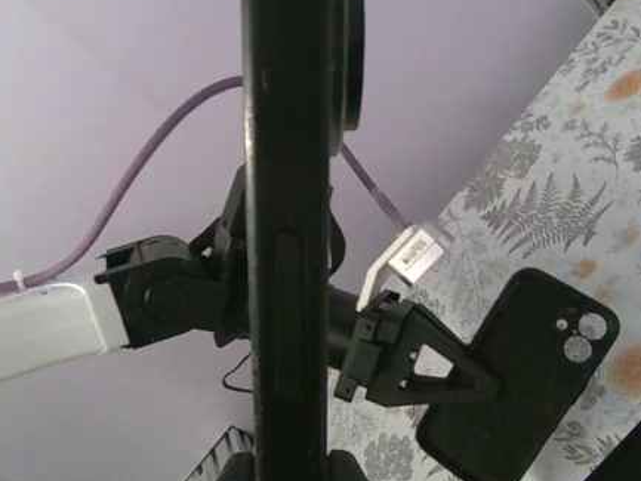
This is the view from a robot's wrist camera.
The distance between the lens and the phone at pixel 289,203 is 6.5 centimetres.
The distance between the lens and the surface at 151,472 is 84.0 centimetres.
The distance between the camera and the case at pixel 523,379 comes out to 43.4 centimetres.
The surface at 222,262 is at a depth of 44.2 centimetres.
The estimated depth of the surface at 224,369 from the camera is 82.3 centimetres.
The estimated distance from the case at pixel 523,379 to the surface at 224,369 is 47.6 centimetres.
